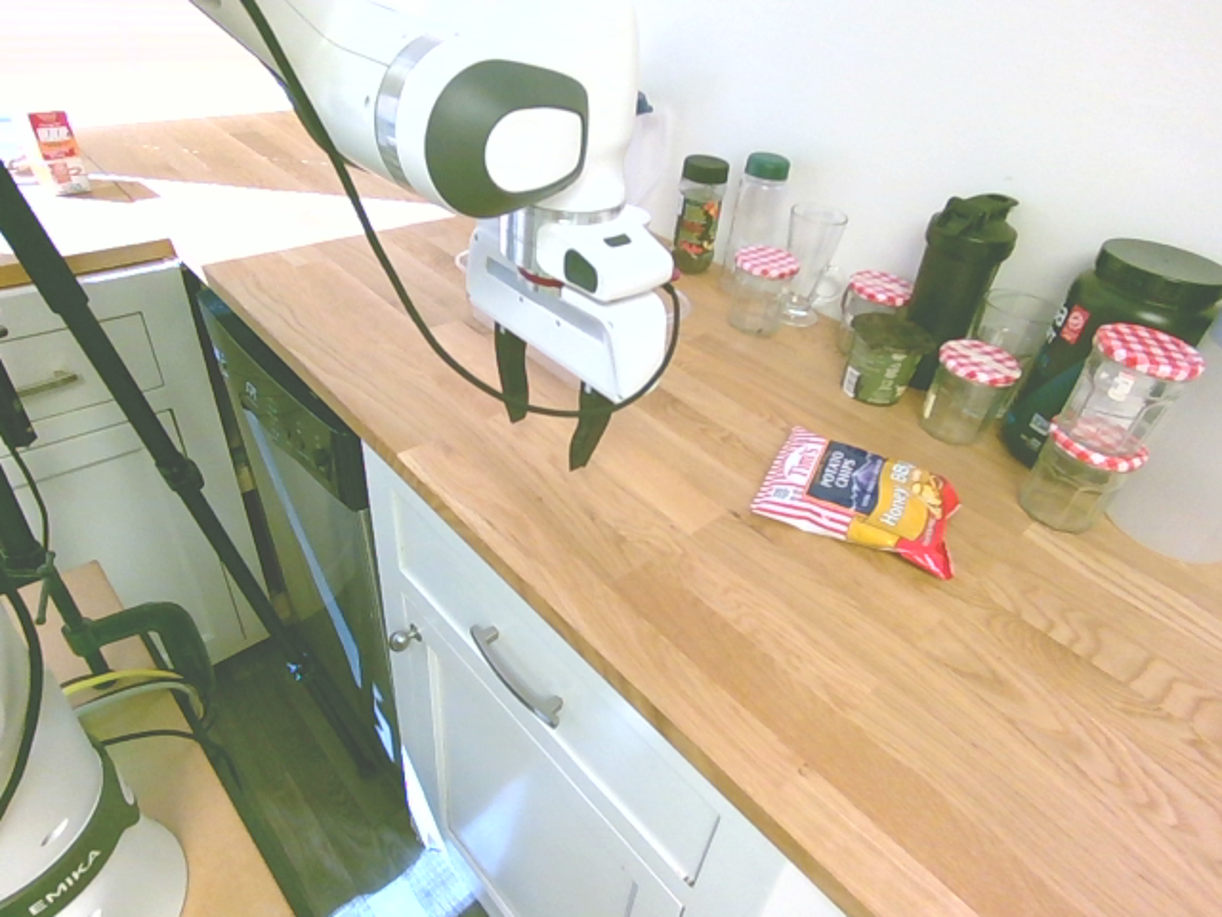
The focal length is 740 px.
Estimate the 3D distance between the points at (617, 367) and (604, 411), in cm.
7.9
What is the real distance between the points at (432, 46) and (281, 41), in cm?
8.6
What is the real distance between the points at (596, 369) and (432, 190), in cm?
17.5
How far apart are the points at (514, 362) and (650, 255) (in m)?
0.176
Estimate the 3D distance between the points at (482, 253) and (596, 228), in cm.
13.3
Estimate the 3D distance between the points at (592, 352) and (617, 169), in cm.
12.5
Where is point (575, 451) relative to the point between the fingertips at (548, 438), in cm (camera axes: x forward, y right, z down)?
-4.3, 2.6, 1.2
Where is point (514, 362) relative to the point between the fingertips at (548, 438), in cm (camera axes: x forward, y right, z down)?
-2.0, -2.8, -6.5
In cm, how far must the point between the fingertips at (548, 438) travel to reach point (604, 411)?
8.2
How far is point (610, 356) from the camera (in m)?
0.525
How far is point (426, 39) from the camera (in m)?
0.406
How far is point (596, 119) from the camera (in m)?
0.458
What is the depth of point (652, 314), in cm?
51.3
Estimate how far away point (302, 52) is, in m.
0.421
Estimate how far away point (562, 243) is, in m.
0.494
